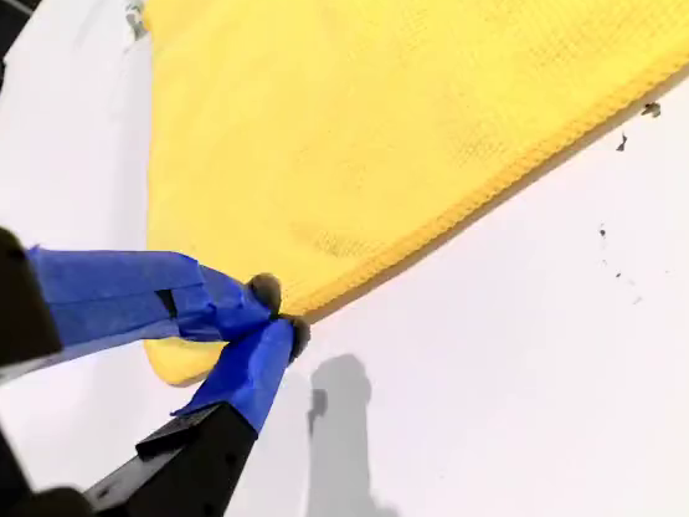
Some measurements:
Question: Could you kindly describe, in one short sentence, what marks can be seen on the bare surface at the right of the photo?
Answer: There are small, dark, irregular specks on it.

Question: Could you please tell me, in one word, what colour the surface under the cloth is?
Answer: White

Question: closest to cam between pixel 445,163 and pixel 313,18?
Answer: Looks like pixel 445,163.

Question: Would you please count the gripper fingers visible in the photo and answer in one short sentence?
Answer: There are two gripper fingers visible.

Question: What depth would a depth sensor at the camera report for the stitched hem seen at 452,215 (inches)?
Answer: It's 5.6 inches away.

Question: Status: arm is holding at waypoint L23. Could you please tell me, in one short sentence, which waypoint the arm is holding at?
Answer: The arm is holding at waypoint L23.

